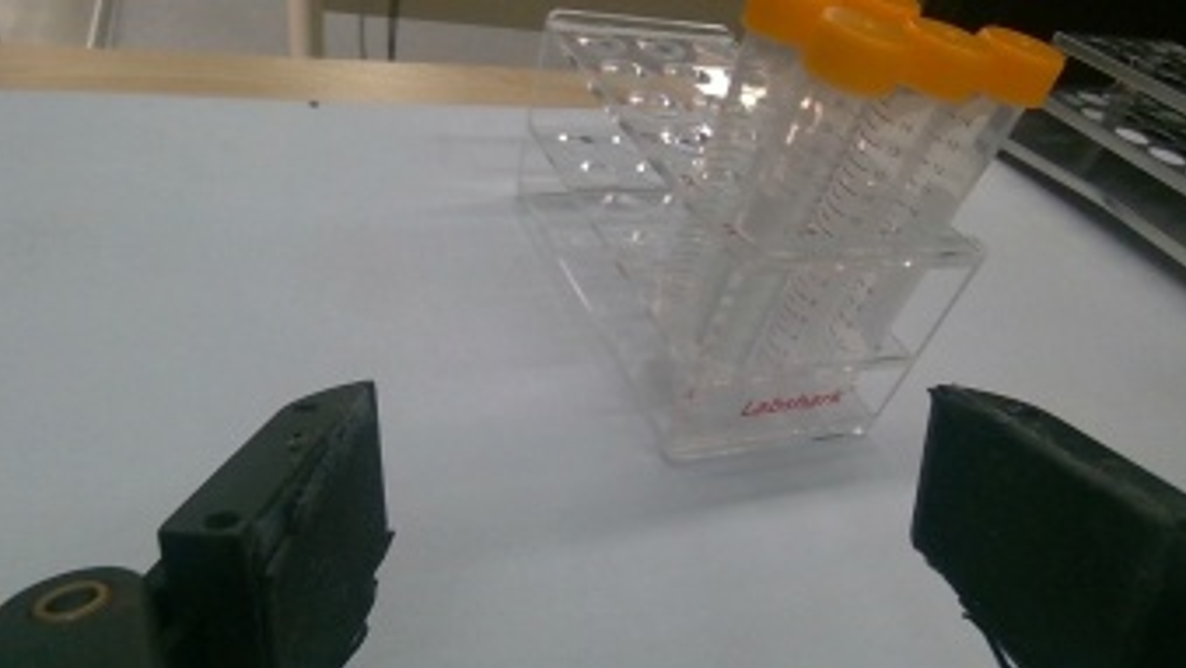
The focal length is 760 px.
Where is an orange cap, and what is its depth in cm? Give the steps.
Position in the image: (858, 43)
Edges: (814, 35), (899, 67)
Span in the image = √((899 - 814)² + (67 - 35)²) = 91 px
Real span ≈ 1.9 cm
Depth = focal length · real span / span in the image = 760 · 1.9 / 91 = 15.9 cm
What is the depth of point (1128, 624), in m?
0.070
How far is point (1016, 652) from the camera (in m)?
0.084
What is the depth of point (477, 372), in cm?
23.7
